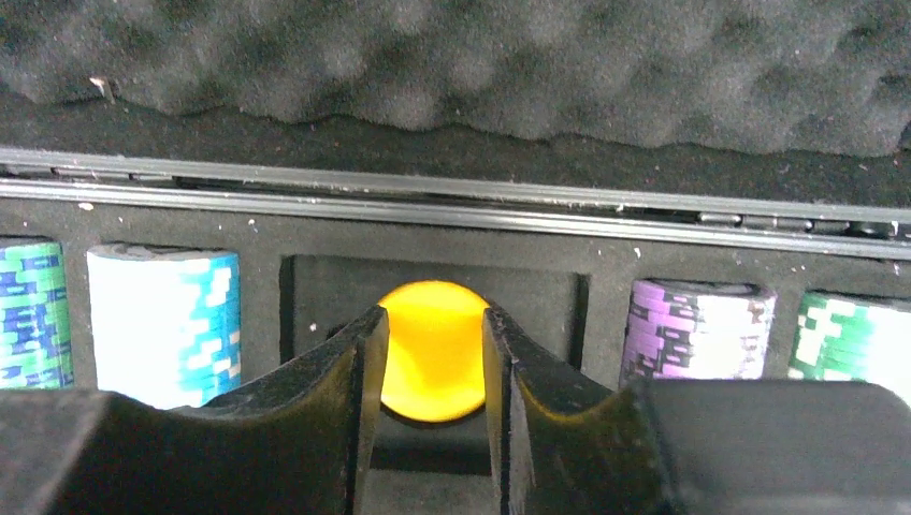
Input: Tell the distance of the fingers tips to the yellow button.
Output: 0.6 inches
